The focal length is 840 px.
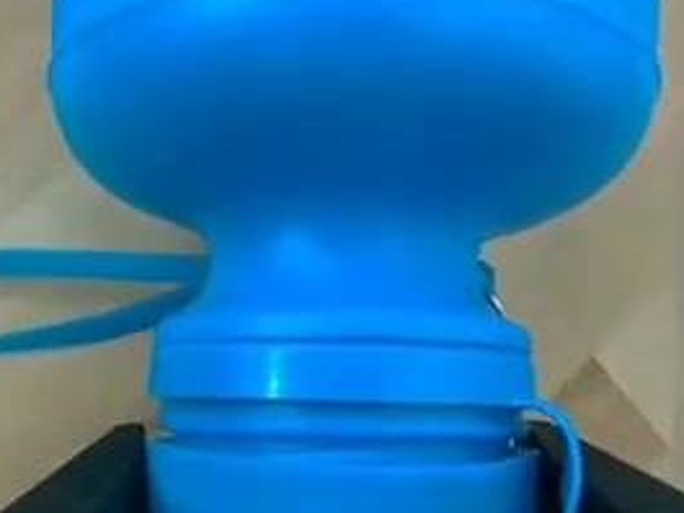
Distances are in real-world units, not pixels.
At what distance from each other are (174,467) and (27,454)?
0.183 ft

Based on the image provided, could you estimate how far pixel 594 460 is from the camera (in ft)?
0.311

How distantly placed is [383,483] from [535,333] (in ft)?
0.267

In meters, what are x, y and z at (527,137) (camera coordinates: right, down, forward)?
(0.018, -0.012, 0.087)

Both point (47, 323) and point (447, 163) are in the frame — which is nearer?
point (447, 163)

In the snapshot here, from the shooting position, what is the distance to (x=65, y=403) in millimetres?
130

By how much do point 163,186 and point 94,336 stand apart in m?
0.051

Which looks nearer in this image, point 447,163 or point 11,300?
point 447,163

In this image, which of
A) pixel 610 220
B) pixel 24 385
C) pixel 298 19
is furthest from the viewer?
pixel 610 220

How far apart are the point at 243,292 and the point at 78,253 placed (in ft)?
0.182

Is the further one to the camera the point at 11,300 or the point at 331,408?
the point at 11,300

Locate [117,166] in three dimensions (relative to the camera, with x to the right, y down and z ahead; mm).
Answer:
(-25, -10, 91)

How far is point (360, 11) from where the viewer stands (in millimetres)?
77

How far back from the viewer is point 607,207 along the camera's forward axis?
0.530ft

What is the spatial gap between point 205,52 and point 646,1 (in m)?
0.049

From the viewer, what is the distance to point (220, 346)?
8.3cm

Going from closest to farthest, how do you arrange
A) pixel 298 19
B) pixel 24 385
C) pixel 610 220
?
pixel 298 19 → pixel 24 385 → pixel 610 220

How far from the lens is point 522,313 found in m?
0.153

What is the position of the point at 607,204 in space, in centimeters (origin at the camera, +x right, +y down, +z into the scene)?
(4.9, -0.9, 16.2)

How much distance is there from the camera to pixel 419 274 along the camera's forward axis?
0.286 ft

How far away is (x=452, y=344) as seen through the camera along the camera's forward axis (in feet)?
0.277

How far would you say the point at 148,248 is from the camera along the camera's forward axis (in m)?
0.136

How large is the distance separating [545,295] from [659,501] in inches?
2.90
